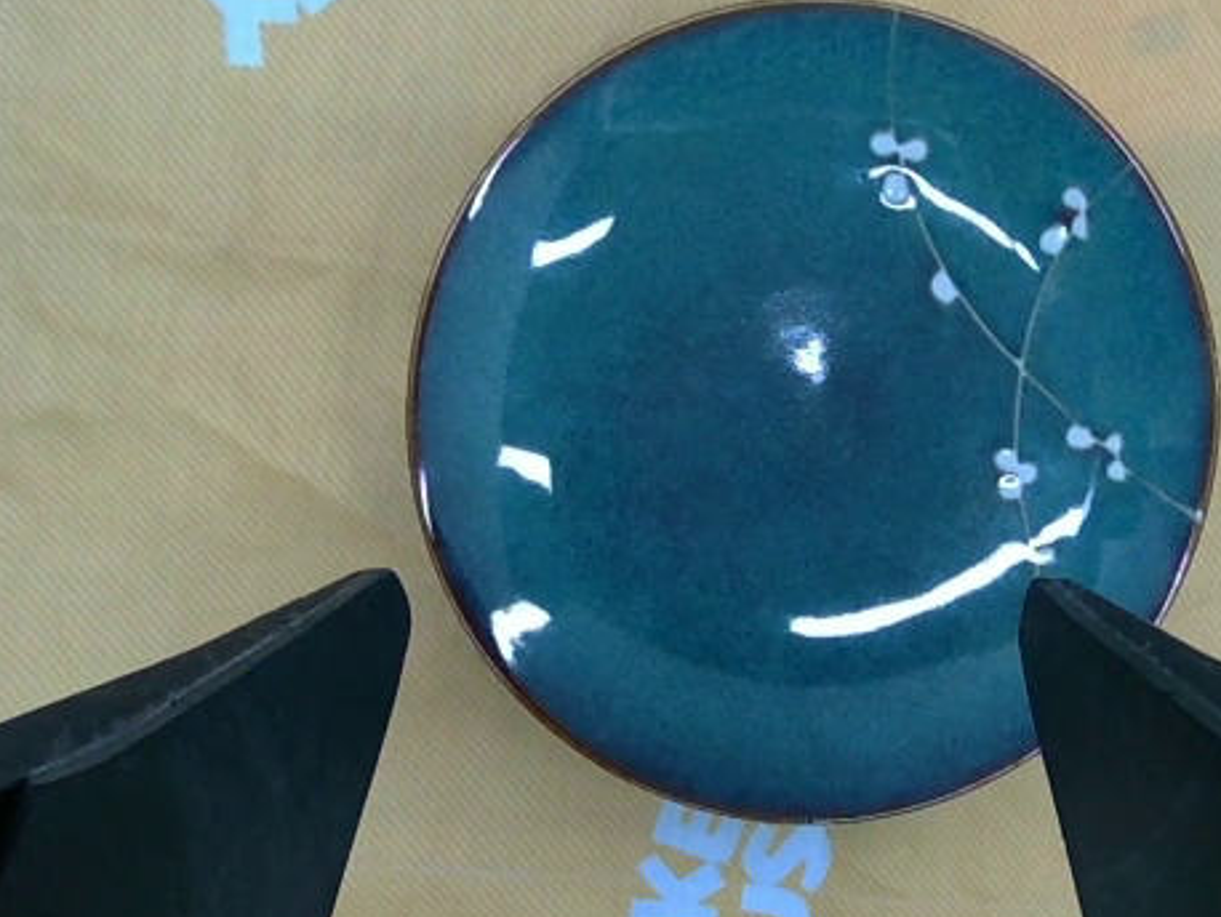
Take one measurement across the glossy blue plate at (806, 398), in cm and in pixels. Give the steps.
Physical size ~ 21.1 cm
Edge pixels: (528, 704), (1088, 110)
Size in pixels = sqrt((1088 - 528)**2 + (704 - 110)**2) = 816 px
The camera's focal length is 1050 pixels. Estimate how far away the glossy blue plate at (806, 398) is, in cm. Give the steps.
Distance = focal length * physical size / size in pixels = 1050 * 21.1 / 816 = 27.2 cm
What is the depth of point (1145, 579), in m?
0.287
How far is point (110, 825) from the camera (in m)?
0.082
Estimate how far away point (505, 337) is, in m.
0.264
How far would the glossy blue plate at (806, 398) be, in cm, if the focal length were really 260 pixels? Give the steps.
Distance = focal length * physical size / size in pixels = 260 * 21.1 / 816 = 6.7 cm
